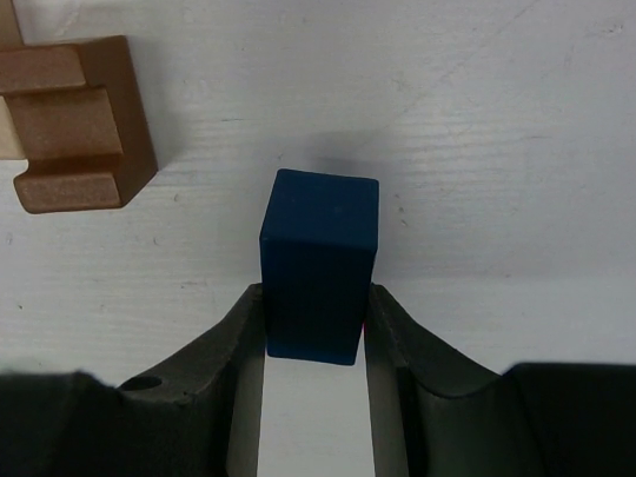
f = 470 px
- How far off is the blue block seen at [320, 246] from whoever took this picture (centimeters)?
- Approximately 12.1cm.
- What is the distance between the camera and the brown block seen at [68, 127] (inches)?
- It's roughly 4.9in from the lens.
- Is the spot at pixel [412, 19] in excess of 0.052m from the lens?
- yes
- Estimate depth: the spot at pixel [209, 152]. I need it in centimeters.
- That's 14.8cm.
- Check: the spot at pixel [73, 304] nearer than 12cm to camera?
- no
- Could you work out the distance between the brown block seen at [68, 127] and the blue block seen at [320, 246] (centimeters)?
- roughly 7.6cm
